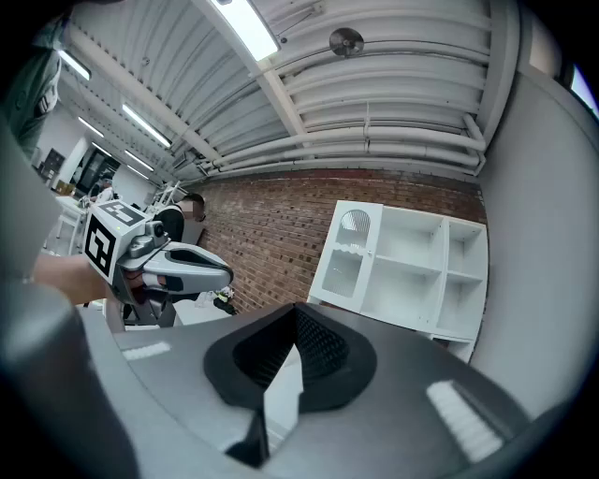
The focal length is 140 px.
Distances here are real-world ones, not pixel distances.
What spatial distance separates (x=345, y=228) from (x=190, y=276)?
2.826ft

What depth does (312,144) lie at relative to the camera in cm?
138.7

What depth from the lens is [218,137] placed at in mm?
2018

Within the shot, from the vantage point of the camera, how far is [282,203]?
163.4cm

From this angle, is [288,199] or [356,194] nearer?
[356,194]

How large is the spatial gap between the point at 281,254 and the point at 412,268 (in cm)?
109.4

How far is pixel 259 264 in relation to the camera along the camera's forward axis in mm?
1459

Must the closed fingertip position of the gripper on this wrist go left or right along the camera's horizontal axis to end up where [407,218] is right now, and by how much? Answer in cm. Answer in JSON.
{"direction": "right", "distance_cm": 74.2}

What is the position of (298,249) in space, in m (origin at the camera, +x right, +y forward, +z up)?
(0.012, 1.329, -0.137)

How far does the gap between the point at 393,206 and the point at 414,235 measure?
32.4cm

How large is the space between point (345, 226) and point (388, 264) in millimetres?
365

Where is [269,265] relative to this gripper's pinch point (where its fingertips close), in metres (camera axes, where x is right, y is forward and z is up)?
(-0.275, 1.301, -0.257)

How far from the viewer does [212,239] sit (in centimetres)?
198.3

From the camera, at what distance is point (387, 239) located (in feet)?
3.119

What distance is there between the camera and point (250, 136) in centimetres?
183.4

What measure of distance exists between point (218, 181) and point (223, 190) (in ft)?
1.666

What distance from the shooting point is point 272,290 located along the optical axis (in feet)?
4.221

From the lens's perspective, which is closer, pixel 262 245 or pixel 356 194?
pixel 356 194

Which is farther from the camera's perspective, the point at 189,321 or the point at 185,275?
the point at 189,321

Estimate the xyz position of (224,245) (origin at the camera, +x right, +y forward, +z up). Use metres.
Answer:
(-0.996, 1.818, -0.149)

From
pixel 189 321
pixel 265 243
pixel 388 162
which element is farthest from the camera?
pixel 265 243

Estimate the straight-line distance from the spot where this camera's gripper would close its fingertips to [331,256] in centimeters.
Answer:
78.1

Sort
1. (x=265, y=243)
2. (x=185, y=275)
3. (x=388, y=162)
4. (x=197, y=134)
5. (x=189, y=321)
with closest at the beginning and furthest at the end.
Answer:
(x=185, y=275) → (x=189, y=321) → (x=388, y=162) → (x=265, y=243) → (x=197, y=134)

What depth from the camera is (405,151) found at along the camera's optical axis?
898mm

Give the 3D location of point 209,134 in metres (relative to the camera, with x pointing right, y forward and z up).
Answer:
(-1.547, 1.956, 1.777)

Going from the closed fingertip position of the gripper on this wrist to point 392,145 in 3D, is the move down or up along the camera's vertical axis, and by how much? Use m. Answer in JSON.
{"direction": "up", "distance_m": 0.807}

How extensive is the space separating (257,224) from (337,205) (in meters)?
1.050
